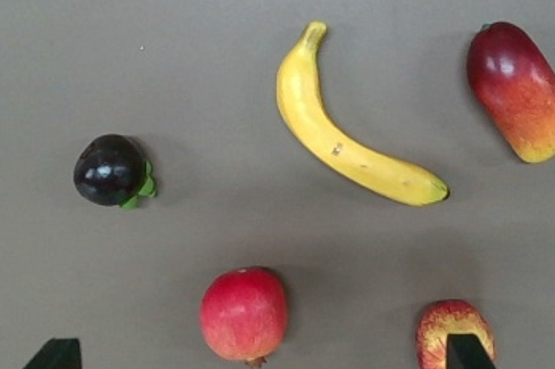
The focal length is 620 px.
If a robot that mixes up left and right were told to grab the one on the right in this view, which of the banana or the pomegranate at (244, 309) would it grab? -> The pomegranate.
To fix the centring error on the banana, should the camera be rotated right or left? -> Right.
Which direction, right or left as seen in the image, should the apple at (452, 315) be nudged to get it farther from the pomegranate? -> Right.
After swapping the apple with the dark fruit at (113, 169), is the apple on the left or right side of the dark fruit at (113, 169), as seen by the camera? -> Left.
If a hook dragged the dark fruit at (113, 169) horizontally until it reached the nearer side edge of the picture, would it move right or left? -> Left.
